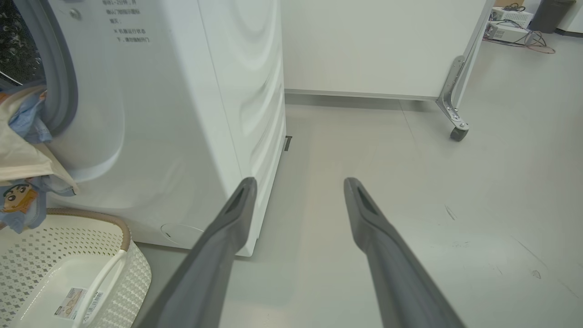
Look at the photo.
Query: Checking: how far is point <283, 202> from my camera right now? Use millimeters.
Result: 607 millimeters
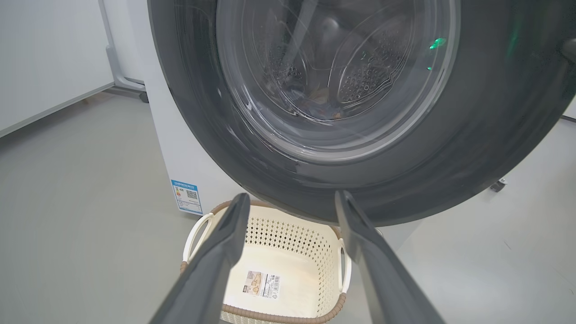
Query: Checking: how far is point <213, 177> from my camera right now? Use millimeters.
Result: 476 millimeters
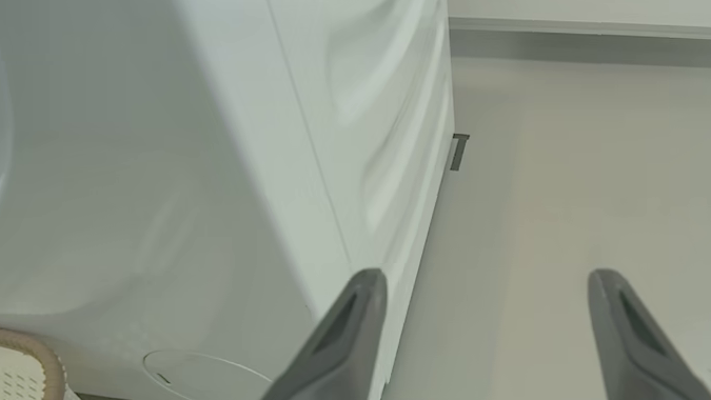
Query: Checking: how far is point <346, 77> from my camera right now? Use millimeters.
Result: 342 millimeters
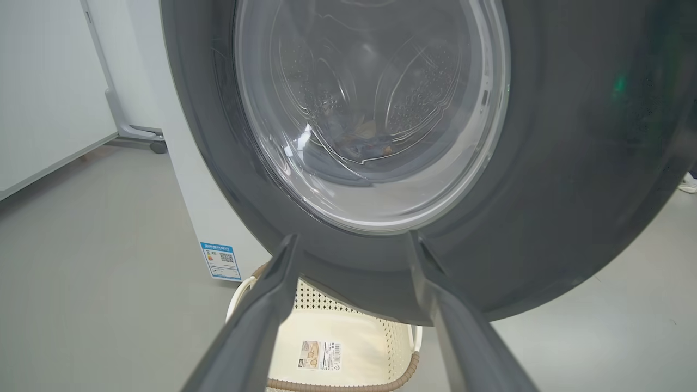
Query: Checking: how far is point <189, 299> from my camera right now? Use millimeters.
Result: 520 millimeters
